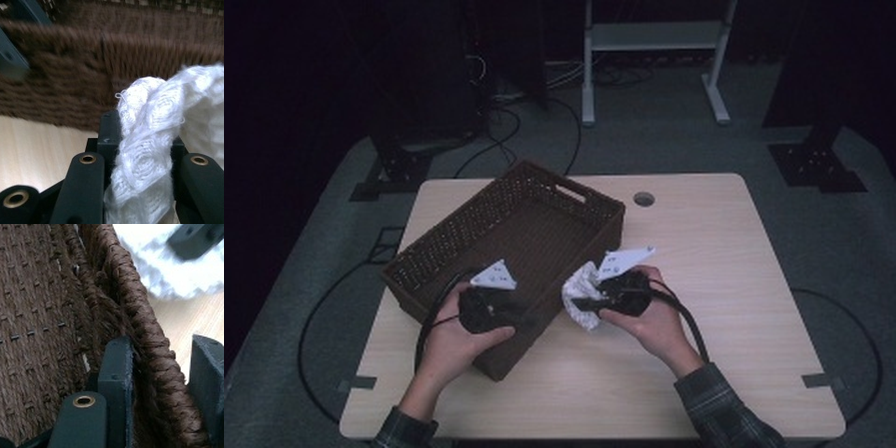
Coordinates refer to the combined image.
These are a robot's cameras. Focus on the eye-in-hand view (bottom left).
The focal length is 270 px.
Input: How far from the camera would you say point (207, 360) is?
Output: Looks like 3.1 inches.
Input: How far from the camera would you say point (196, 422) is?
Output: Looks like 3.1 inches.
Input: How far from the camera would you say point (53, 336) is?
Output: Looks like 8.2 inches.
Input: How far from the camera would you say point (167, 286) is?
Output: Looks like 5.9 inches.
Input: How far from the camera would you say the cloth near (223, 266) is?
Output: Looks like 5.8 inches.
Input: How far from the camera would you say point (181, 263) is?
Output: Looks like 5.8 inches.
